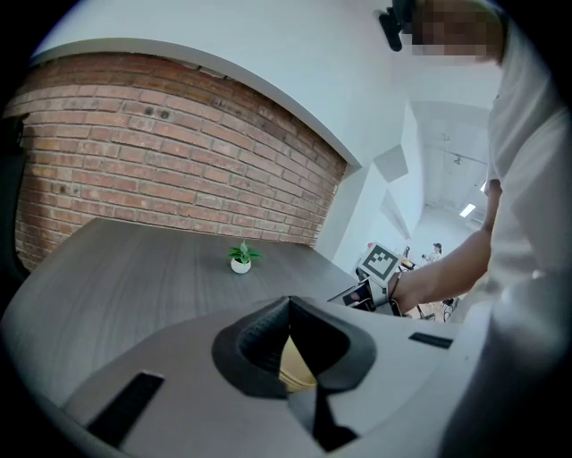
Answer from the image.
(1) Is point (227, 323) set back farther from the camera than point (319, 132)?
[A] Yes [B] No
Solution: [B] No
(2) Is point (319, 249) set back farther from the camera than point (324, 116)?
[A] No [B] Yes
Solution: [B] Yes
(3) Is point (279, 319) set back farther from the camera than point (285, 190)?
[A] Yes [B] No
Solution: [B] No
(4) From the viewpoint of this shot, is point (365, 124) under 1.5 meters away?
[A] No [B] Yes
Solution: [B] Yes
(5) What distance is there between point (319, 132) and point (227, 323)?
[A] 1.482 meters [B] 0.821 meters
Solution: [B] 0.821 meters
